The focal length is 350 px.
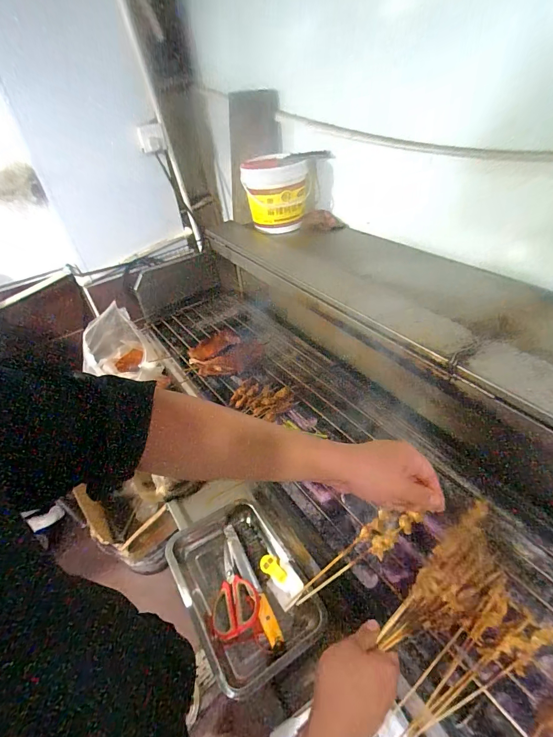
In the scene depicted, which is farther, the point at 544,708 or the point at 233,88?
the point at 233,88

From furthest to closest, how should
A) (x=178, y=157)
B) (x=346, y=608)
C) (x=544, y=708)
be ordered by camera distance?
(x=178, y=157) → (x=346, y=608) → (x=544, y=708)

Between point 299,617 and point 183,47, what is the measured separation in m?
1.971

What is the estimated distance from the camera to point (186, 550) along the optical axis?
2.550ft

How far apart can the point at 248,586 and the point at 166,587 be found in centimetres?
95.5

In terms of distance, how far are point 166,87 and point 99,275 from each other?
2.993 feet

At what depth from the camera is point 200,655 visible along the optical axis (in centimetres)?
118.1

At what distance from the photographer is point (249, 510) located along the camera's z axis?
32.53 inches

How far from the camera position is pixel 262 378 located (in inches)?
35.76

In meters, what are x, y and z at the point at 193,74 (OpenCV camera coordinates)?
(-0.378, -1.338, 1.601)

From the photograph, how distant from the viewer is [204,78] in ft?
5.085

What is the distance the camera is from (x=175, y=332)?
1175 mm

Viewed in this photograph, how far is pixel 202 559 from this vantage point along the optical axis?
0.773 metres

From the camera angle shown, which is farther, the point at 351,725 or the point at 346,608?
the point at 346,608

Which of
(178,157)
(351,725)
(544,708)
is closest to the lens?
(351,725)

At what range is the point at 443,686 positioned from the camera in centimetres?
42.9

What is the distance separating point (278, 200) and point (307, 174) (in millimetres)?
117

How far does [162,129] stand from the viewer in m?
1.443

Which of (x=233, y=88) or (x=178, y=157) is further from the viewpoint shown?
(x=178, y=157)

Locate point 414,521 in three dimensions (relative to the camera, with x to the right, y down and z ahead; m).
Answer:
(0.225, 0.248, 0.573)

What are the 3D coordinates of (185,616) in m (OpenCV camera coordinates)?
(-0.353, 0.966, 1.367)

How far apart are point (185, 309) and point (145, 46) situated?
1.186 metres

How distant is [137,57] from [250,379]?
1.340 meters
